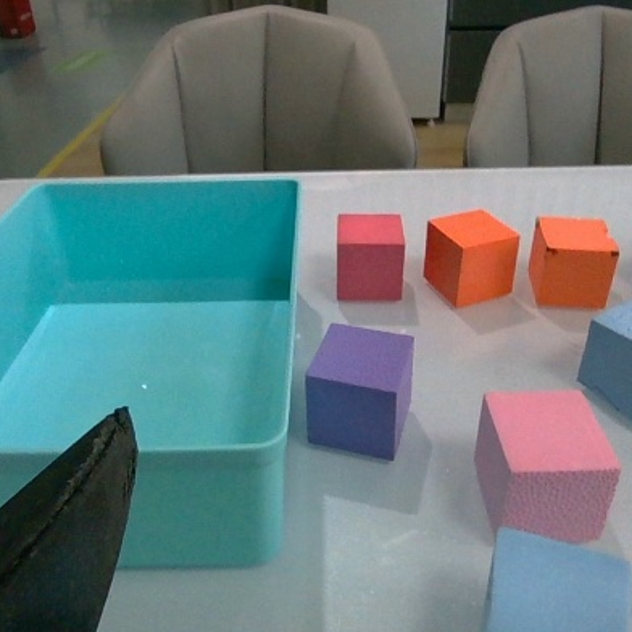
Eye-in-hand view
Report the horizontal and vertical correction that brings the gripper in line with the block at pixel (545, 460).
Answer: 4 inches right and 7 inches down to line up with the block at pixel (545, 460).
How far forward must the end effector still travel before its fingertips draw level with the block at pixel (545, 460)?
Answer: About 6 inches along the axis.
